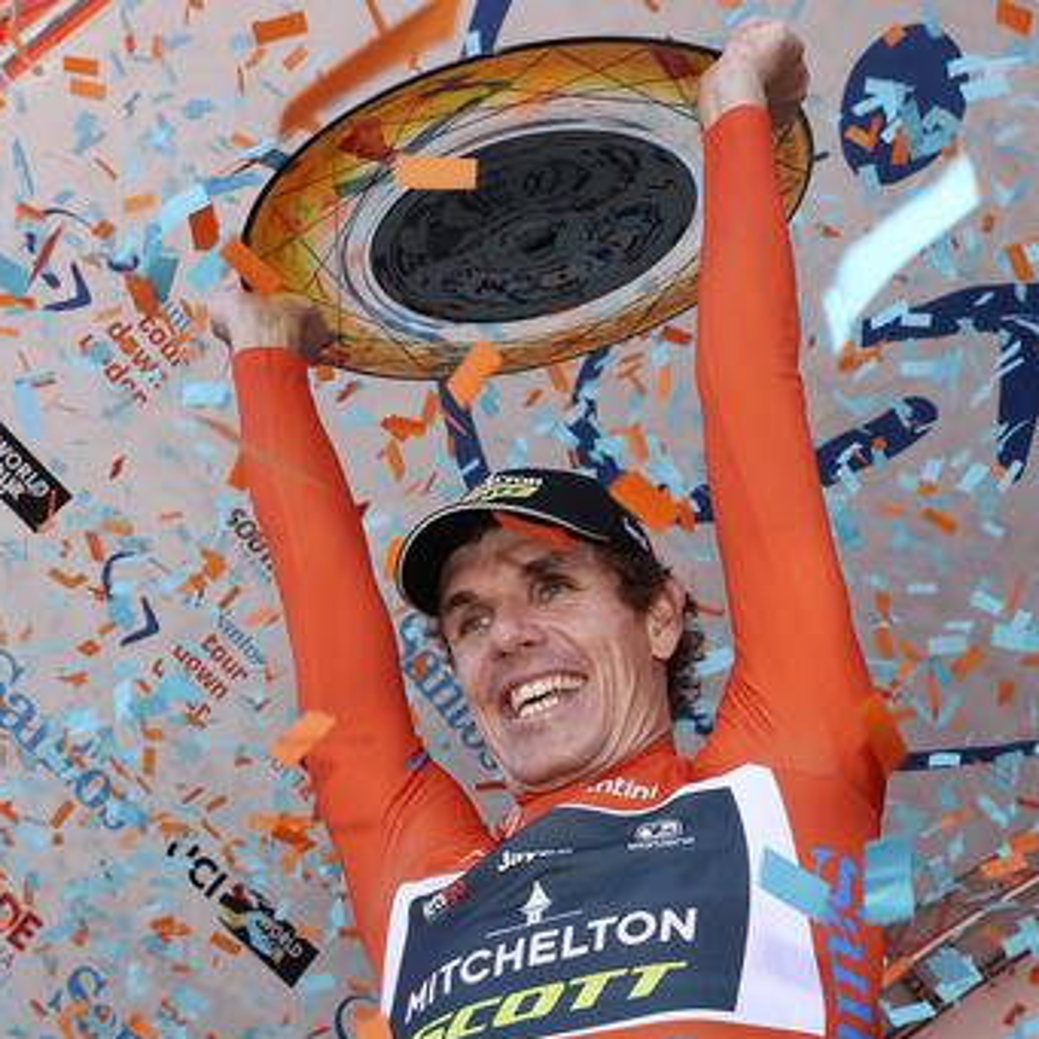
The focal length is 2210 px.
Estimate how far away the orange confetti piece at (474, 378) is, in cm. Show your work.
Edge pixels: (497, 346), (453, 399)
Physical size ≈ 10.0 cm
Apparent size = √((497 − 453)² + (399 − 346)²) = 69 px
Distance from the camera = focal length × physical size / apparent size = 2210 × 10.0 / 69 = 320.3 cm
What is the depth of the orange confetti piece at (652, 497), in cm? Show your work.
Edge pixels: (615, 477), (684, 527)
Physical size ≈ 13.0 cm
Apparent size = √((684 − 615)² + (527 − 477)²) = 85 px
Distance from the camera = focal length × physical size / apparent size = 2210 × 13.0 / 85 = 338.0 cm
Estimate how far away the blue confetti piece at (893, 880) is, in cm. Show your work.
Edge pixels: (888, 835), (888, 926)
Physical size ≈ 10.5 cm
Apparent size = 926 − 835 = 91 px
Distance from the camera = focal length × physical size / apparent size = 2210 × 10.5 / 91 = 255.0 cm
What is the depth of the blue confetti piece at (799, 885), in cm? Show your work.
Edge pixels: (759, 865), (830, 907)
Physical size ≈ 9.5 cm
Apparent size = √((830 − 759)² + (907 − 865)²) = 82 px
Distance from the camera = focal length × physical size / apparent size = 2210 × 9.5 / 82 = 256.0 cm
